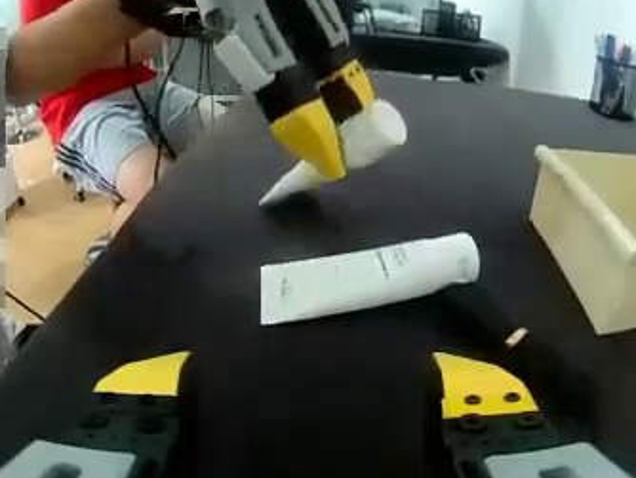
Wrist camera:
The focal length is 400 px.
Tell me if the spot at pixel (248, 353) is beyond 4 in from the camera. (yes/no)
Yes.

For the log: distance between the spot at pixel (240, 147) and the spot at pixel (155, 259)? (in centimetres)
17.8 cm.

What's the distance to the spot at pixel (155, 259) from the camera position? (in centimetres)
23.0 cm.

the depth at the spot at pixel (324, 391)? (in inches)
6.4 in.

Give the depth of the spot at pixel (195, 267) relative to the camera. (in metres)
0.226 m.

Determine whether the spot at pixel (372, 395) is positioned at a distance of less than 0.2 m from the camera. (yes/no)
Yes.

